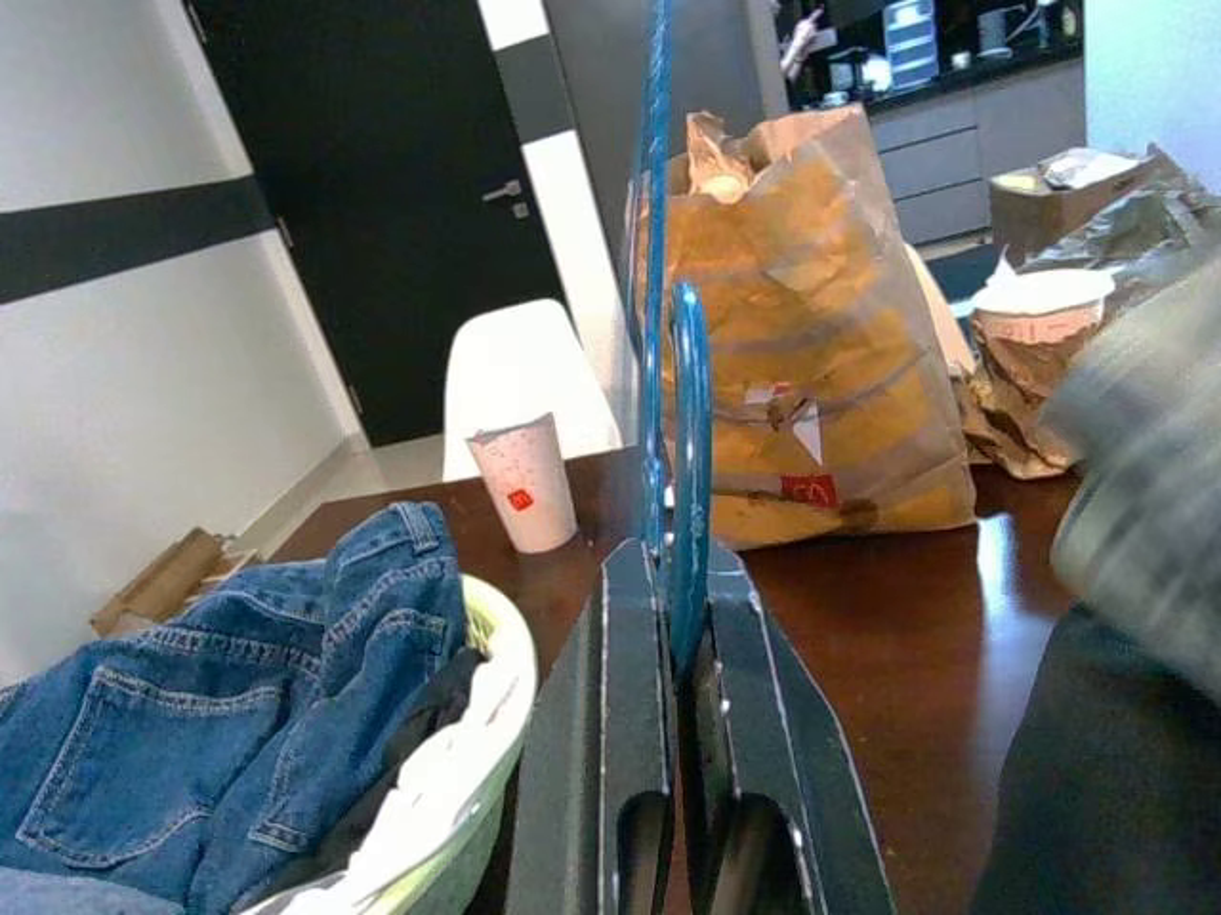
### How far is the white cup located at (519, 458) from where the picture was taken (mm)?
approx. 659 millimetres

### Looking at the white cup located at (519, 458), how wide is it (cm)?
approx. 6.6 centimetres

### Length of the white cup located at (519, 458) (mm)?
approx. 111 millimetres

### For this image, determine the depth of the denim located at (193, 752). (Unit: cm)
approx. 40.5 centimetres

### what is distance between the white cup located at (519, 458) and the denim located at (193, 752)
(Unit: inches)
approx. 12.9 inches

